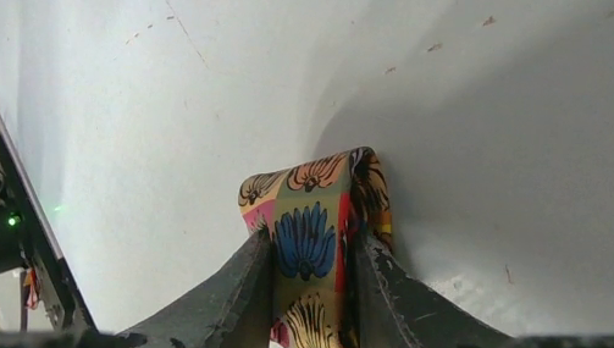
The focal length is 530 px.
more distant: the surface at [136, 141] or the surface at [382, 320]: The surface at [136, 141]
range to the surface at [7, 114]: 47.2 cm
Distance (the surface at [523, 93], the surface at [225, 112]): 12.0 cm
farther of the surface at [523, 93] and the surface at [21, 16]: The surface at [21, 16]
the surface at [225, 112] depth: 20.3 cm
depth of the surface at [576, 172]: 10.8 cm
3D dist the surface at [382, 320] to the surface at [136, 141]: 21.8 cm
